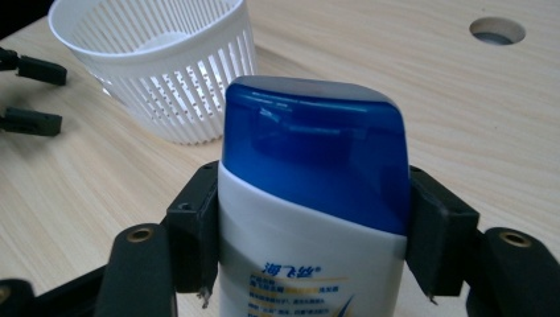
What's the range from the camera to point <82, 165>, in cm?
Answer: It's 26.5 cm away.
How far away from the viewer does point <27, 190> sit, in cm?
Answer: Approximately 25.8 cm.
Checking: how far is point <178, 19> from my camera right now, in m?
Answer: Maybe 0.297 m.
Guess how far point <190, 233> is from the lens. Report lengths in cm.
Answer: 7.0 cm, roughly.
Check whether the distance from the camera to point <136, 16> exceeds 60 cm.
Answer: no
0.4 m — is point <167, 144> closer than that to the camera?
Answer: yes
